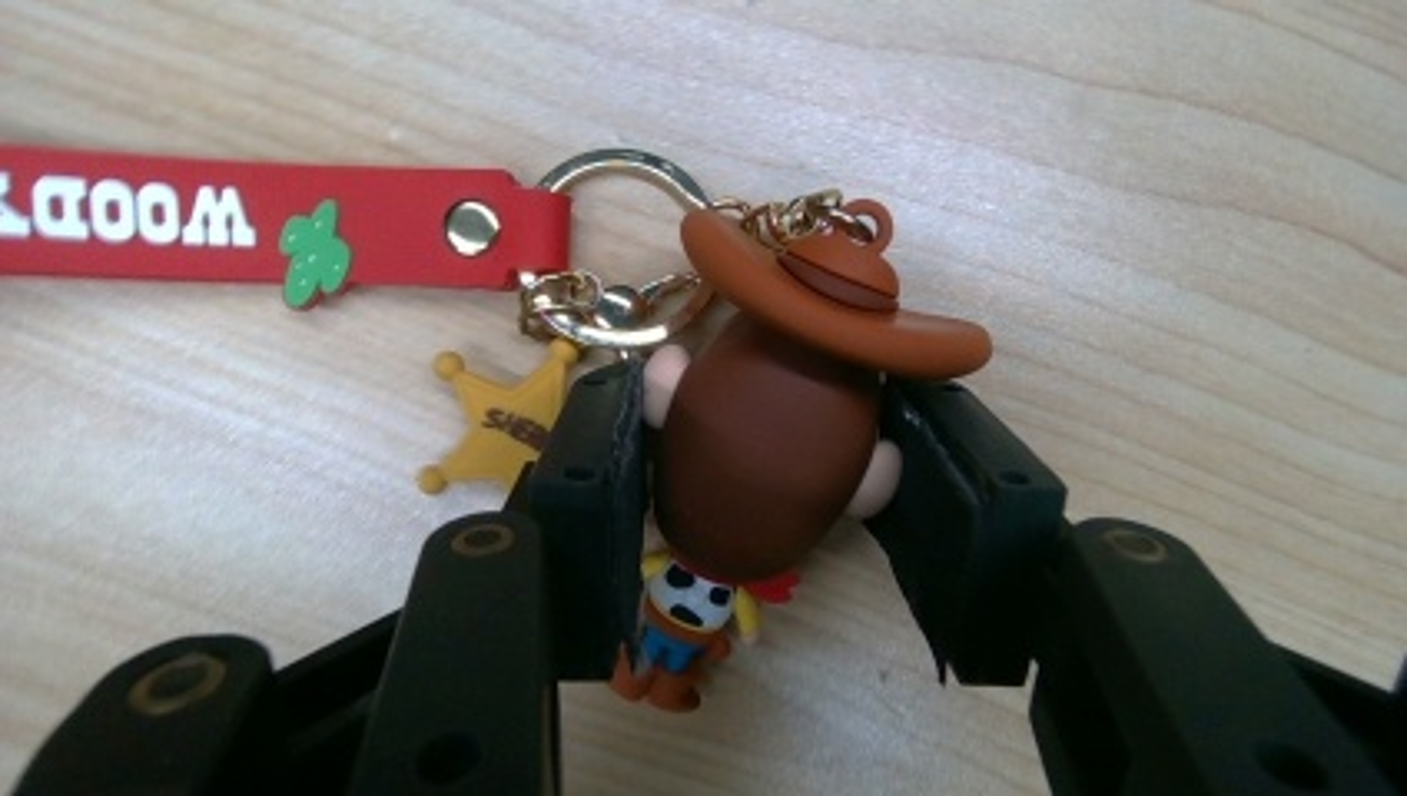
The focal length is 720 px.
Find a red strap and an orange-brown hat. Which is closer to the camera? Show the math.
Red strap: pixel (111, 213), depth ≈ 9.7 cm
Orange-brown hat: pixel (817, 290), depth ≈ 7.7 cm
Comparison: 7.7 < 9.7
Closer to the camera: orange-brown hat
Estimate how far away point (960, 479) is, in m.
0.075
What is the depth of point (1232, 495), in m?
0.117
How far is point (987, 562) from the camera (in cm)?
7.2
